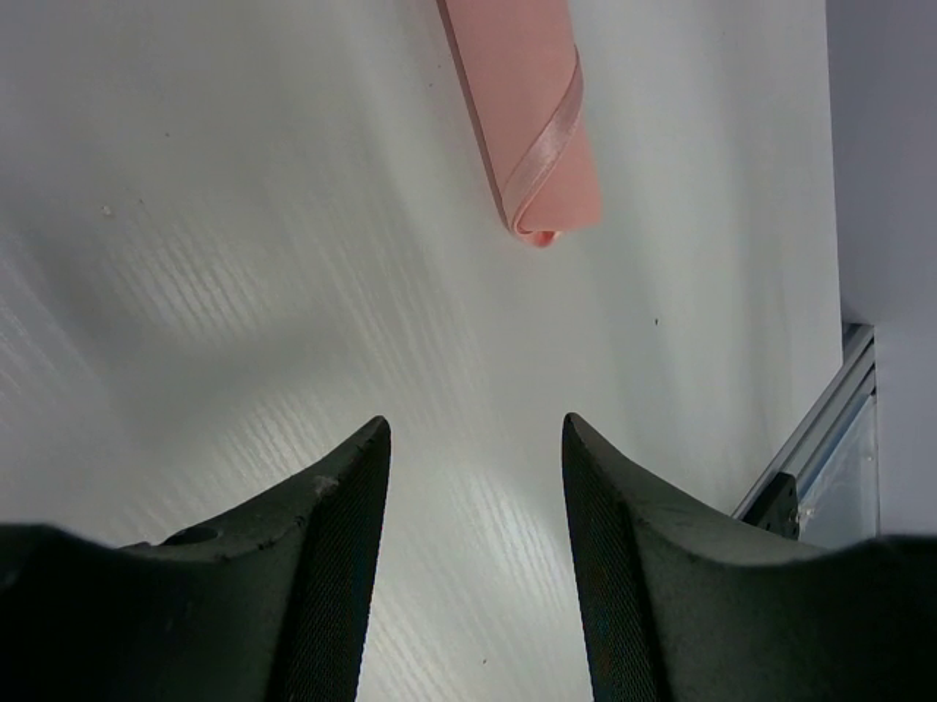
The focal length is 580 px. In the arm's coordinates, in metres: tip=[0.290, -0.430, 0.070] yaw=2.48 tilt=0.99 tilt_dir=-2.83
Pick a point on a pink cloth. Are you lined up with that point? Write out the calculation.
Pink cloth: at (519, 57)
Going straight down, the gripper lands at: (361, 394)
Gap right in the picture: about 0.043 m
Gap up in the picture: about 0.108 m
Picture right, in the arm's axes = (cos(yaw), sin(yaw)) = (cos(2.48), sin(2.48)) = (-0.789, 0.614)
Picture up, in the arm's axes = (-sin(yaw), cos(yaw)) = (-0.614, -0.789)
Move = gap right * picture right + gap up * picture up = 0.043 * (-0.789, 0.614) + 0.108 * (-0.614, -0.789) = (-0.100, -0.059) m
New position = tip + move = (0.290, -0.430) + (-0.100, -0.059) = (0.190, -0.489) m
Length of the move = sqrt((-0.100)^2 + (-0.059)^2) = 0.116 m
Lined up (within 0.02 m)? 0.116 >= 0.02, so no
